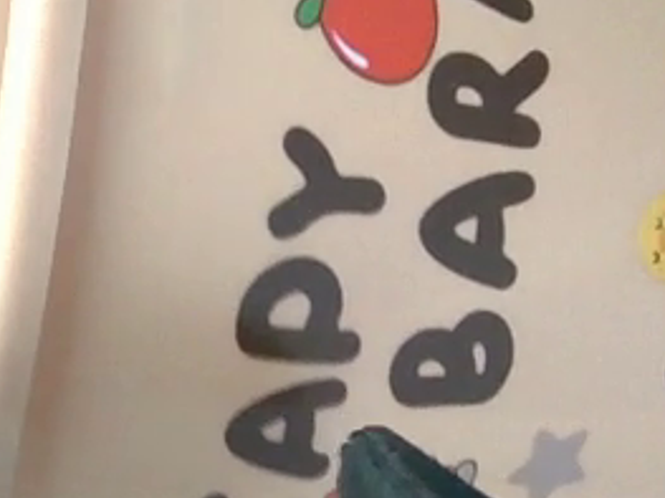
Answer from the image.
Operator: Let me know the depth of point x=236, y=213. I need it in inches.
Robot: 5.2 in.
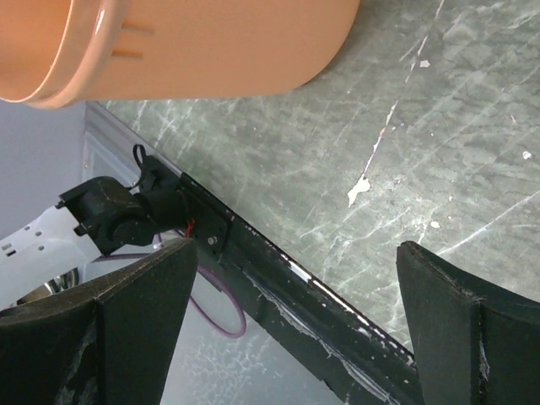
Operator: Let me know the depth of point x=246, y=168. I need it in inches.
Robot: 18.3 in.
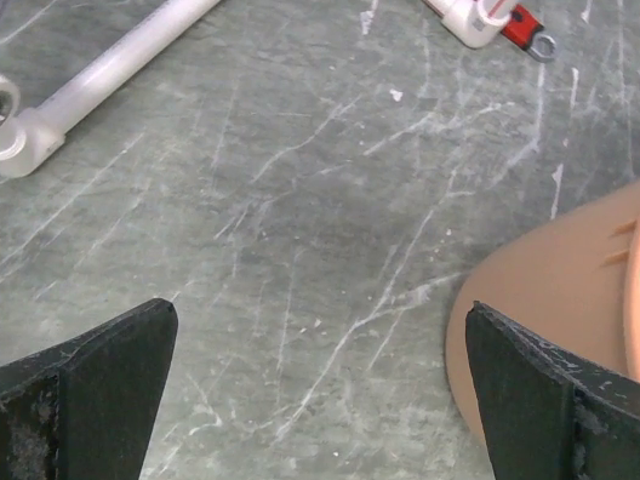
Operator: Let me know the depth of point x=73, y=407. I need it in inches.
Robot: 3.7 in.
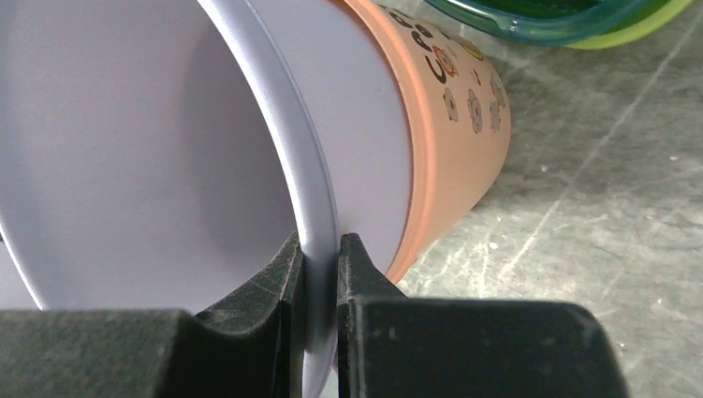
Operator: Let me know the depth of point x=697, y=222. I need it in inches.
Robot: 12.5 in.
